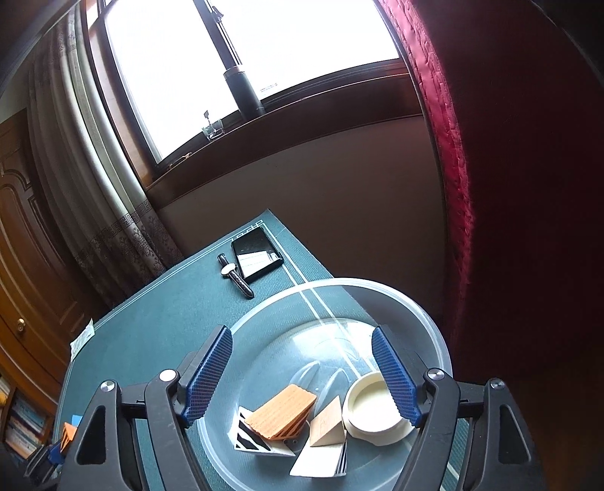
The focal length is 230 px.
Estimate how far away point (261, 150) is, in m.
0.590
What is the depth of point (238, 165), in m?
0.633
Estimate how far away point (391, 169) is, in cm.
53.9
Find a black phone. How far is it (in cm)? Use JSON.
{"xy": [256, 256], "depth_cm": 40.2}
